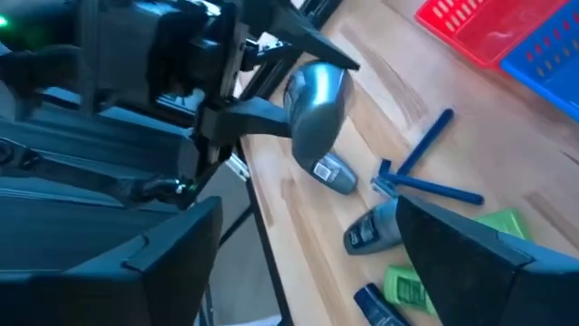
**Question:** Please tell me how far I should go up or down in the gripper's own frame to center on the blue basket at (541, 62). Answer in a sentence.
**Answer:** Move 4.8 centimetres up.

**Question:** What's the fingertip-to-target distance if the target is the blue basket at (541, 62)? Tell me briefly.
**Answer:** 26.0 centimetres.

